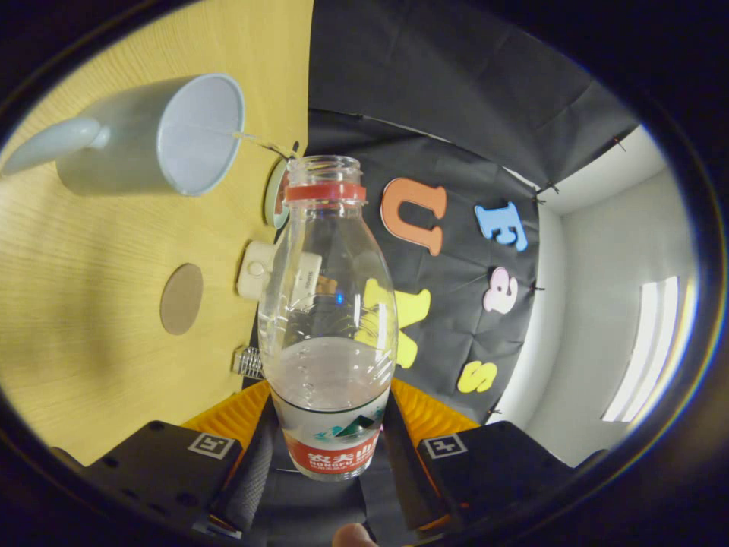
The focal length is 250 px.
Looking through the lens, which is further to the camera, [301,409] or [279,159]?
[279,159]

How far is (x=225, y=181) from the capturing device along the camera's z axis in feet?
1.008

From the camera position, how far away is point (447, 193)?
1.050 meters

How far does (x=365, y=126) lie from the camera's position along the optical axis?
0.938 m

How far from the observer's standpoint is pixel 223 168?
0.393 ft

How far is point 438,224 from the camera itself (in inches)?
39.89

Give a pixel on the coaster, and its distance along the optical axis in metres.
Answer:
(181, 298), 0.253 metres

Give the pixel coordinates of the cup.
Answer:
[140,141]

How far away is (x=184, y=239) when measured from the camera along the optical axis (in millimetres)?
244

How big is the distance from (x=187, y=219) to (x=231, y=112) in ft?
0.649

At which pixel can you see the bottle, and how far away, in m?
(326,303), 0.086 m

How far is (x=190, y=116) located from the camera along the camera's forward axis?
0.229 feet

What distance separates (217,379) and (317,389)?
17.33 inches

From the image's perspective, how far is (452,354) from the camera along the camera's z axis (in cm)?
100.9

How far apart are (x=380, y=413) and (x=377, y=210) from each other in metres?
0.886

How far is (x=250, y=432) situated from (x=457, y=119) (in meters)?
1.327

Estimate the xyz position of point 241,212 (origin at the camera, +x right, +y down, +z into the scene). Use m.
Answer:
(-0.214, -0.127, 0.390)

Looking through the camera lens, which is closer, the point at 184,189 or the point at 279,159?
the point at 184,189

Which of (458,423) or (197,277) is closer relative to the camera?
(458,423)

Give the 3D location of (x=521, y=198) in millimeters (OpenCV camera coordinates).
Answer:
(1003, -538, 1272)
